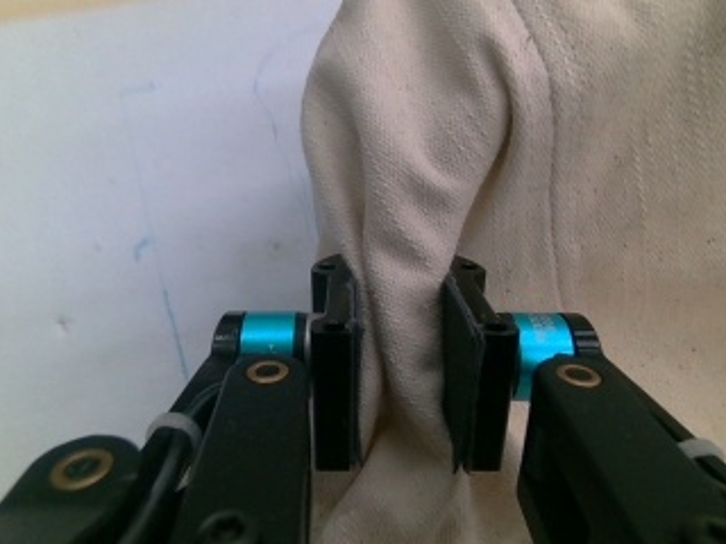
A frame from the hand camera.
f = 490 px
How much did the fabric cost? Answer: I can't tell the fabric's price from the photo.
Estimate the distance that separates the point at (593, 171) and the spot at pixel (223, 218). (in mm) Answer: 115 mm
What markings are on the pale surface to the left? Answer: Faint blue lines
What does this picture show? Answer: A black robotic gripper with blue metallic parts is pinching a fold of beige fabric beside a white surface with faint blue lines.
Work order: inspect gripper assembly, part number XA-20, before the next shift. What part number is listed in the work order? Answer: The part number listed is XA-20.
